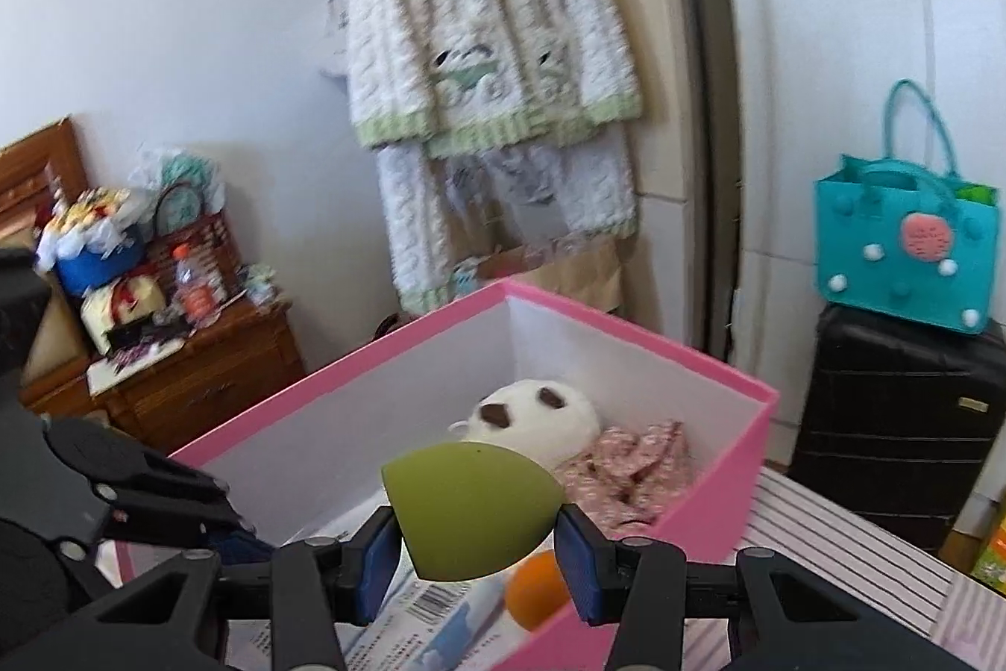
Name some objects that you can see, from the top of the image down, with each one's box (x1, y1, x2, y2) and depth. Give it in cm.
1. colorful gift bag: [814, 79, 1000, 334]; 58.0 cm
2. plastic bottle: [172, 244, 220, 328]; 102.9 cm
3. wooden nightstand: [92, 299, 306, 453]; 106.4 cm
4. white plush toy: [463, 380, 601, 470]; 32.0 cm
5. orange ball: [505, 550, 570, 631]; 26.5 cm

